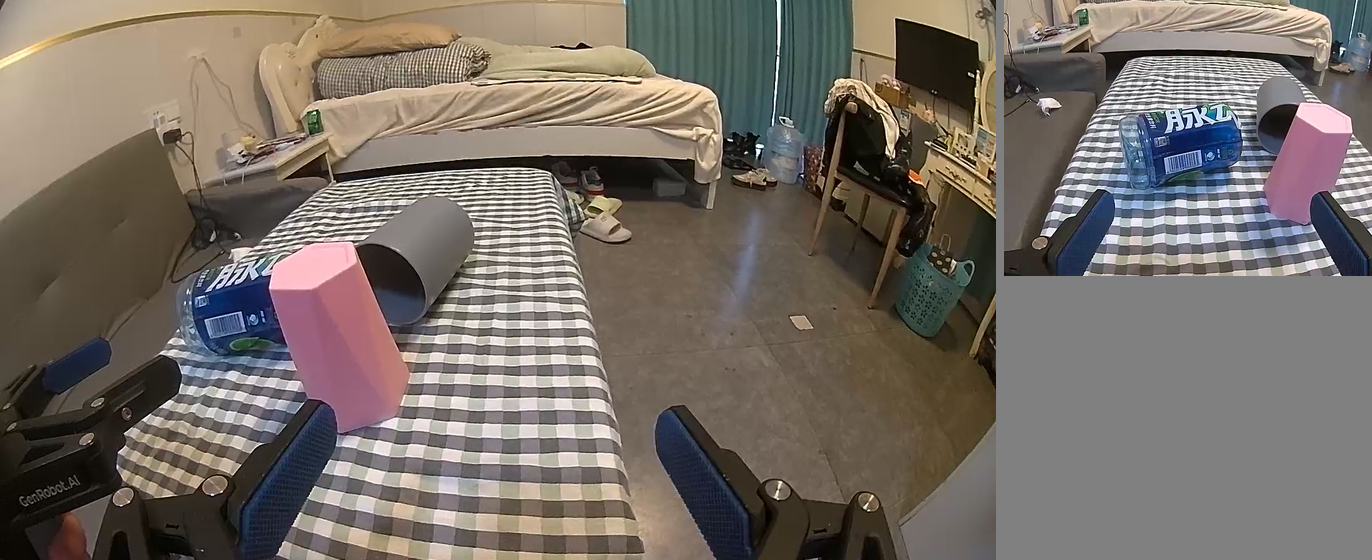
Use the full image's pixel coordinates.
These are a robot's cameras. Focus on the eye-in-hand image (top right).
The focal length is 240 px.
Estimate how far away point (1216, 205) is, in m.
0.214
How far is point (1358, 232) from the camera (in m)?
0.069
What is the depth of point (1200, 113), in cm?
22.7
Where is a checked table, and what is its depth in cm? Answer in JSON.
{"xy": [1205, 251], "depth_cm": 17.1}
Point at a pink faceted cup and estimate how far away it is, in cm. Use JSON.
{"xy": [1308, 161], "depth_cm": 17.1}
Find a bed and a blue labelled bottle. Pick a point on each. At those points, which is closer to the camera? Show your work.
Bed: pixel (1205, 21), depth: about 154.3 cm
Blue labelled bottle: pixel (1181, 143), depth: about 20.3 cm
Depths: 20.3 < 154.3
Answer: blue labelled bottle
